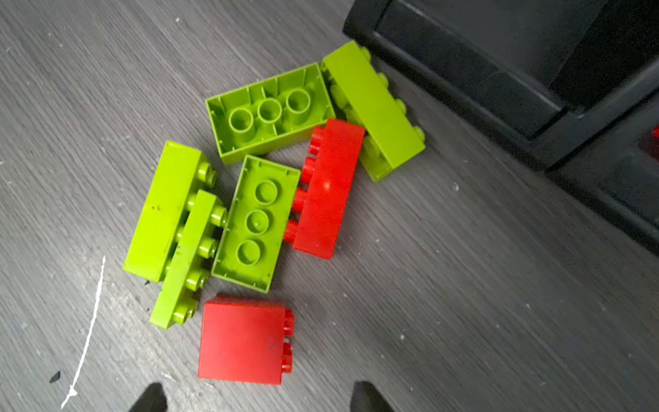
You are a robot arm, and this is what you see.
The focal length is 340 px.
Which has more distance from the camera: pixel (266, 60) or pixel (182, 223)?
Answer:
Pixel (266, 60)
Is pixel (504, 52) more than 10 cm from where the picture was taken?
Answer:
Yes
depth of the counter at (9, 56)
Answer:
18.1 cm
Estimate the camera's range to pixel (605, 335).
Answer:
21.0 cm
